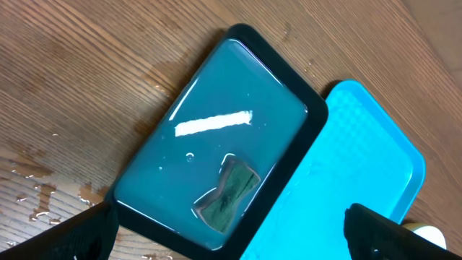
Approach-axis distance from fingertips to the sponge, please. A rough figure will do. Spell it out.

seventeen centimetres

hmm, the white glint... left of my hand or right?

left

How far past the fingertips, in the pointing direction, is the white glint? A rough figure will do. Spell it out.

twenty-one centimetres

